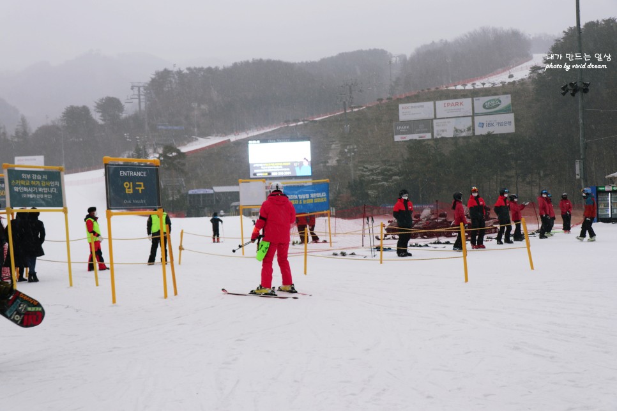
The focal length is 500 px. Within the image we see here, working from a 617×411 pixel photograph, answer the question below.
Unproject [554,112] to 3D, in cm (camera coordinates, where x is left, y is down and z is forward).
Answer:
(-2573, -971, 5275)

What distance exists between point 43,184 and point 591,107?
54492mm

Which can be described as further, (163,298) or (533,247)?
(533,247)

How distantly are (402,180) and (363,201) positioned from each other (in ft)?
14.2

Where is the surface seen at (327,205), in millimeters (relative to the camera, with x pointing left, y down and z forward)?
(-734, 12, 19031)

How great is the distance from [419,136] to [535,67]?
17751 millimetres

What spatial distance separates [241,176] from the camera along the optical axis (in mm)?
74000

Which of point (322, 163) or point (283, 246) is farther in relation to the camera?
point (322, 163)

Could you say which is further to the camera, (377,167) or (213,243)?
(377,167)

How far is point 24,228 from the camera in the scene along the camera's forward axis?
11.5 metres

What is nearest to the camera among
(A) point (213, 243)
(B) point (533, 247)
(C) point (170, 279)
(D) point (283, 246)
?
(D) point (283, 246)

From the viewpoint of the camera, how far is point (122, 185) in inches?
320

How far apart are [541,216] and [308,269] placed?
385 inches

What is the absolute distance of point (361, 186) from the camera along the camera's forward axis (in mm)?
50312

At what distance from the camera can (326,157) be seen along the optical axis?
234 ft

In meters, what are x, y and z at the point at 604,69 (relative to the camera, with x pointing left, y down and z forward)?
(-30.39, -13.93, 51.81)

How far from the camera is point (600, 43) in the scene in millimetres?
52938

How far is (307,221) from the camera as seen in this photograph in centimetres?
1891

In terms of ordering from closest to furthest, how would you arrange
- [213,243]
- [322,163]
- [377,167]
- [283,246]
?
1. [283,246]
2. [213,243]
3. [377,167]
4. [322,163]

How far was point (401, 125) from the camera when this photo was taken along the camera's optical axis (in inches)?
1940

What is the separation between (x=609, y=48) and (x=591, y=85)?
429 centimetres

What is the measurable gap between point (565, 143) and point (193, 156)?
171 feet

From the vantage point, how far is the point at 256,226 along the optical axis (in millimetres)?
7973
